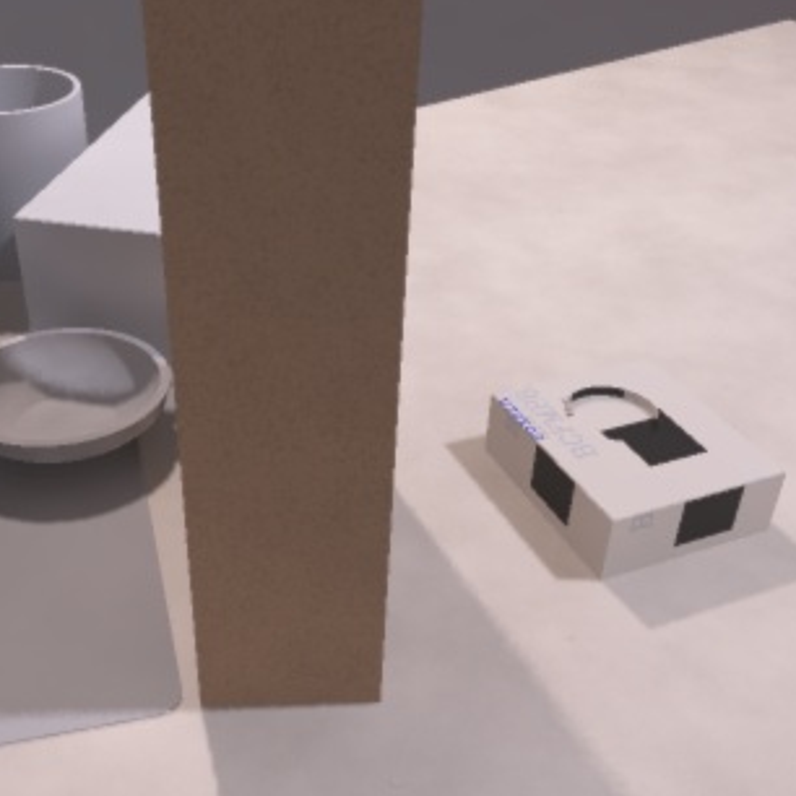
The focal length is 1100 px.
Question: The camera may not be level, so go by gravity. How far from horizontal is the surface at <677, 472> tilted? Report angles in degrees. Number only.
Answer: 0

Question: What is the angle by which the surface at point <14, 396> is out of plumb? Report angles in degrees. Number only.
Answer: 62

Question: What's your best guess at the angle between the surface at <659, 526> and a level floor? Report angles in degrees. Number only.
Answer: 90

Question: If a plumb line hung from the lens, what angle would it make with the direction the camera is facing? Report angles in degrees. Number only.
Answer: 57

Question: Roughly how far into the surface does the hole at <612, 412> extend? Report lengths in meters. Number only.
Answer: 0.005

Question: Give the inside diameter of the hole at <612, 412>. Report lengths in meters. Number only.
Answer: 0.038

